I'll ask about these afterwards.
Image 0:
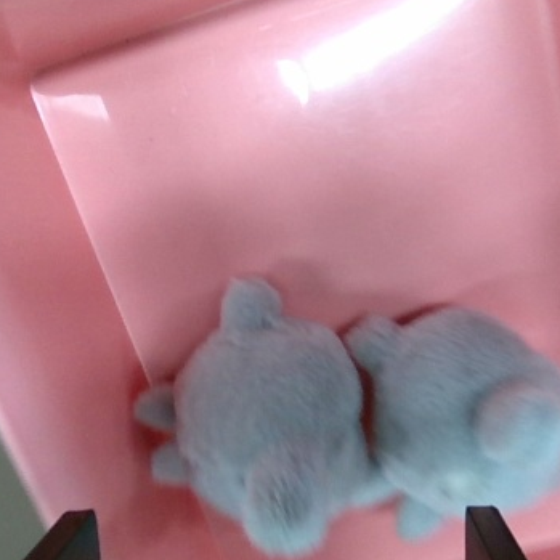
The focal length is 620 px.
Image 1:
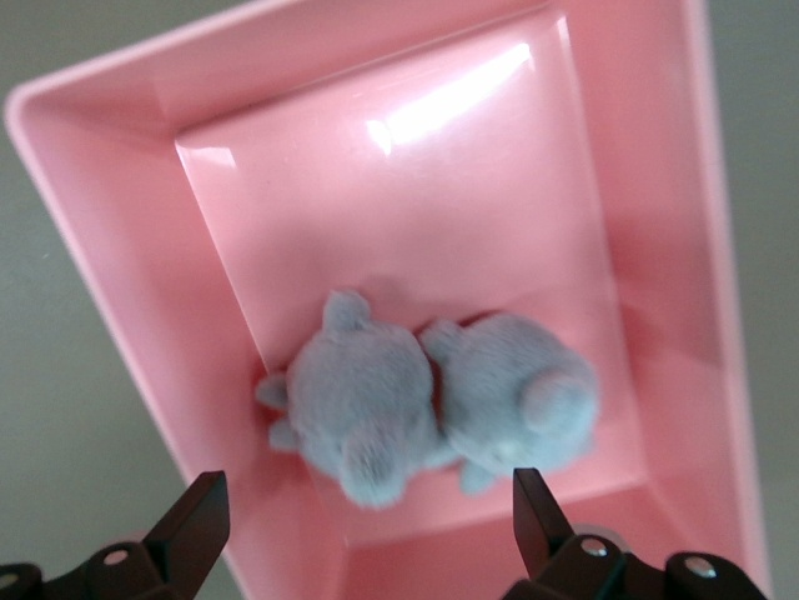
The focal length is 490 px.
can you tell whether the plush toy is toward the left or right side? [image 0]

Right

